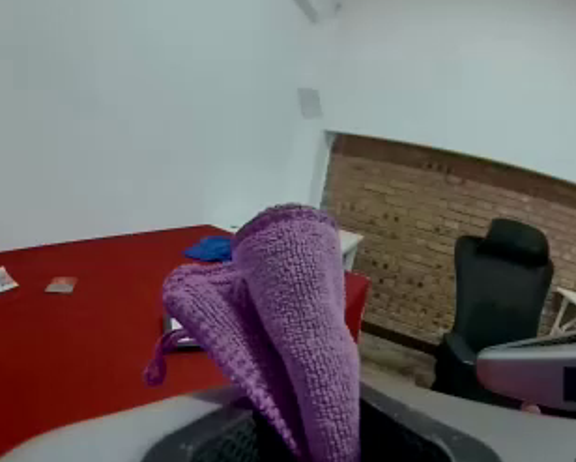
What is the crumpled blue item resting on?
The crumpled blue item is resting on the red surface.

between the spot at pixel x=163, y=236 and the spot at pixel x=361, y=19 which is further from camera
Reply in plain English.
It would be the spot at pixel x=361, y=19.

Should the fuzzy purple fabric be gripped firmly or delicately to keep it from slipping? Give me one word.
Firmly

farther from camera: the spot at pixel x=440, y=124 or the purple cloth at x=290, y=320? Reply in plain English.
The spot at pixel x=440, y=124 lies farther out.

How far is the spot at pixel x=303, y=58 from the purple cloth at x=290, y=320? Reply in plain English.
Around 2.09 metres, point to point.

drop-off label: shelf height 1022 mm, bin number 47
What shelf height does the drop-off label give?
1022 mm

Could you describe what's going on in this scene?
A folded purple cloth is held up close to the camera, in front of a red-topped surface with a few small items on it. Behind it is a room with pale walls, a section of exposed brick and a black chair with a headrest.

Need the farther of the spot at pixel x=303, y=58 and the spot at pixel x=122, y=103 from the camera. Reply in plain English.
The spot at pixel x=303, y=58, by depth.

